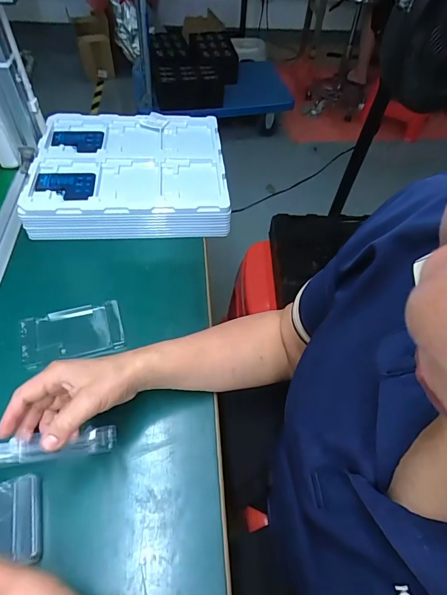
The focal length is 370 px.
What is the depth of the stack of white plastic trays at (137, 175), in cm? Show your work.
Edge pixels: (18, 199), (230, 199)
Real span ≈ 37.9 cm
Apparent span = 230 - 18 = 212 px
Distance from the camera = focal length × real span / apparent span = 370 × 37.9 / 212 = 66.1 cm
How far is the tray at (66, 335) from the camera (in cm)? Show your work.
Edge pixels: (21, 347), (122, 323)
Real span ≈ 13.8 cm
Apparent span = √((122 - 21)² + (347 - 323)²) = 104 px
Distance from the camera = focal length × real span / apparent span = 370 × 13.8 / 104 = 49.1 cm
